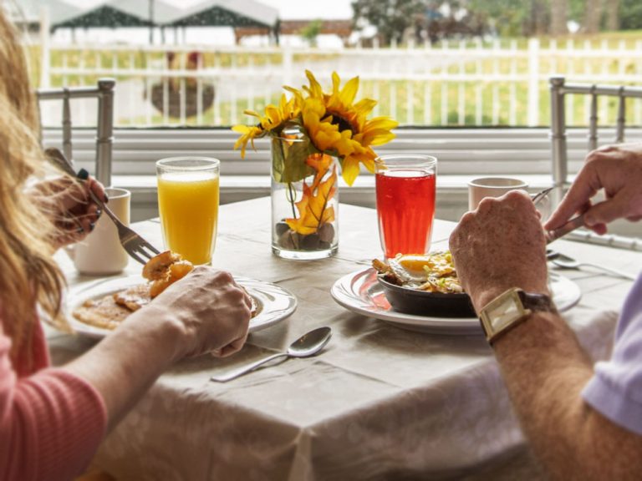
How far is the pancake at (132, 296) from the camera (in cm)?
110.4
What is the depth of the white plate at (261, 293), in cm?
115.4
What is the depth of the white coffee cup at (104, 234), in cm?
133.3
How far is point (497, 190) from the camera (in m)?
1.37
